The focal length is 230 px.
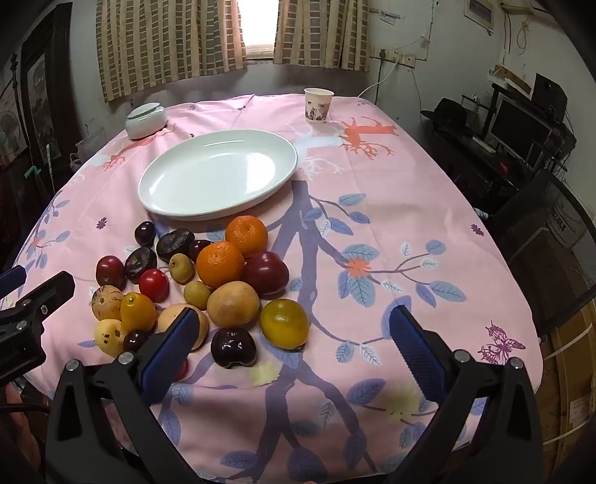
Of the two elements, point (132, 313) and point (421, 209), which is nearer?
point (132, 313)

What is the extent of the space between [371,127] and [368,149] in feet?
0.425

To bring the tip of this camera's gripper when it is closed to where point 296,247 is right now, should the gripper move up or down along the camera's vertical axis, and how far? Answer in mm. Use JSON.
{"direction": "up", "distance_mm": 32}

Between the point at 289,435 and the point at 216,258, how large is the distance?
15.7 cm

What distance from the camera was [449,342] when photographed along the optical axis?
0.542 ft

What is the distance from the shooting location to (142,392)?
50mm

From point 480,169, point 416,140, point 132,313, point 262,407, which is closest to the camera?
point 262,407

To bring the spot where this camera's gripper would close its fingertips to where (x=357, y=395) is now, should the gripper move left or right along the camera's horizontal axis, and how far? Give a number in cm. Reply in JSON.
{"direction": "right", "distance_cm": 4.4}

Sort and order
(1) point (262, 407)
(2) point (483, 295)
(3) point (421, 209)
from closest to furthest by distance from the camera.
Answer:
(1) point (262, 407) → (2) point (483, 295) → (3) point (421, 209)

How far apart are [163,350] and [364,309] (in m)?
0.175

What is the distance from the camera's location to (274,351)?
0.178 metres

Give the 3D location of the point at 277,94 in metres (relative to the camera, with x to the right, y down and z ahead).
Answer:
(-0.096, -0.814, 1.054)

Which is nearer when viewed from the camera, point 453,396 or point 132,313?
point 453,396

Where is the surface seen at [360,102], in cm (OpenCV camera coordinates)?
(22.2, -47.9, 64.7)

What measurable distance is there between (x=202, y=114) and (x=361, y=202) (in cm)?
57.4

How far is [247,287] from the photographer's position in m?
0.184

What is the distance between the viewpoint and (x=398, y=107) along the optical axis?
3.503 ft

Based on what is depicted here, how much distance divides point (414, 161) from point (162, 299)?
46.0 cm

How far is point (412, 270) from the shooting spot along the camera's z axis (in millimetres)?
225

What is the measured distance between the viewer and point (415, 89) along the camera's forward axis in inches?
38.35

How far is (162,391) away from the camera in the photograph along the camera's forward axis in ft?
0.204

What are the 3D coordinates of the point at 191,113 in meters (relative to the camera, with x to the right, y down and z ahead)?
(-0.323, -0.406, 0.581)

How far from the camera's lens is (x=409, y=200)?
0.989 feet

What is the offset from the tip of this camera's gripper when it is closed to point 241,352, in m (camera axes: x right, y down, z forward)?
(-0.041, 0.046, 0.027)

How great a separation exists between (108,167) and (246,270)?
0.511 m

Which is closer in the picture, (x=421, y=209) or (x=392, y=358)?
(x=392, y=358)

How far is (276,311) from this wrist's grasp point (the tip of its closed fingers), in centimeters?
4.6
